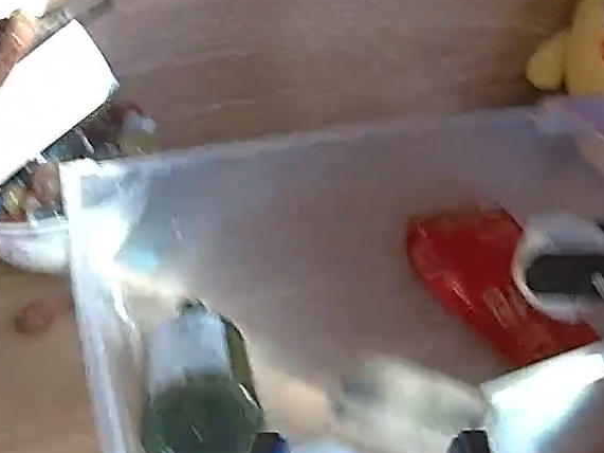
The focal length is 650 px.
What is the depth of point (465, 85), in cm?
45.1
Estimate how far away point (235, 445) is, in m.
0.201
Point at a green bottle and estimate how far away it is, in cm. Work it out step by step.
Location: (200, 390)
Edges: (146, 388), (254, 388)
Apparent size = 254 − 146 = 108 px
Physical size ≈ 3.4 cm
Depth = focal length × physical size ÷ apparent size = 650 × 3.4 ÷ 108 = 20.5 cm
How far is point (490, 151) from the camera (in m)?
0.329
